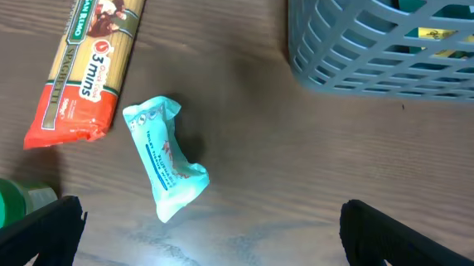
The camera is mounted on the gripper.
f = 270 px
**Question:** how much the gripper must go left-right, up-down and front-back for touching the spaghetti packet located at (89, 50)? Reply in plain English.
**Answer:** In the end effector's own frame, reaching the spaghetti packet located at (89, 50) takes a move of 14.0 centimeters to the left, 0.5 centimeters up and 24.2 centimeters forward.

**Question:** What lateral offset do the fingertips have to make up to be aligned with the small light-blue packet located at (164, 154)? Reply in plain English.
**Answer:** The left/right gap between the gripper fingers and the small light-blue packet located at (164, 154) measures 4.3 centimeters to the left.

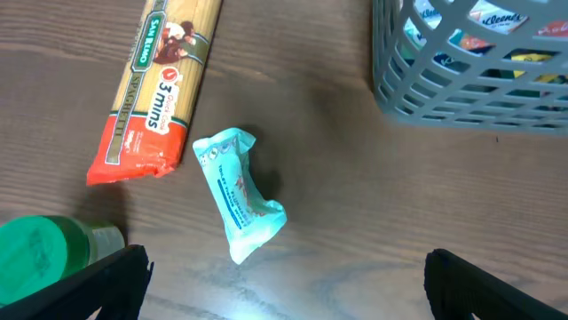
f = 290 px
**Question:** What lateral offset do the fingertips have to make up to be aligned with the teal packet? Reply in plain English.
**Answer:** The left/right gap between the gripper fingers and the teal packet measures 3.9 centimeters to the left.

